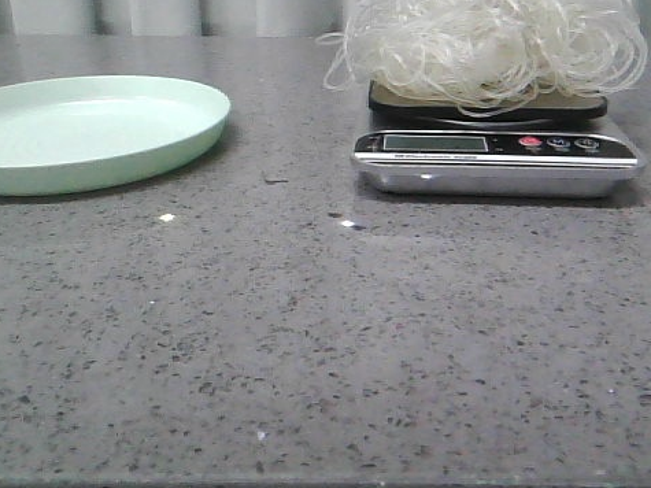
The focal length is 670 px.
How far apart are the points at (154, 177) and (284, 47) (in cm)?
44.6
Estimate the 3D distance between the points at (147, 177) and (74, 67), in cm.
50.9
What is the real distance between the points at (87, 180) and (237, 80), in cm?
52.4
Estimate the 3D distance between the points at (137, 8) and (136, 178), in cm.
47.7
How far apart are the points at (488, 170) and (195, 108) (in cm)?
23.5
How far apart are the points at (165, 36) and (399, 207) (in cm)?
53.0
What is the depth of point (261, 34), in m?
0.766
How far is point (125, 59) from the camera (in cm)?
83.8
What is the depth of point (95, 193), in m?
0.345
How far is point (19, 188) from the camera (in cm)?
33.3
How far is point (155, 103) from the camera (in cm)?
48.6
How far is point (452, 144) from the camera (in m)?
0.365
